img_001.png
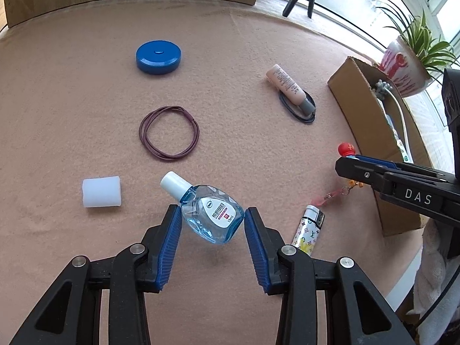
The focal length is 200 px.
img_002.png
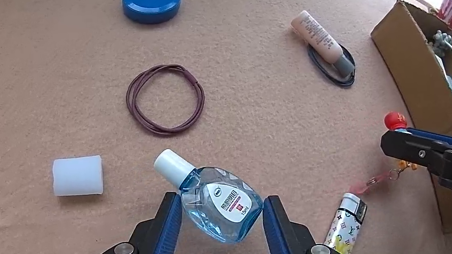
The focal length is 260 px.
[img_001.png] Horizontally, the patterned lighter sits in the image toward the right.
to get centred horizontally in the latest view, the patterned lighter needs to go left.
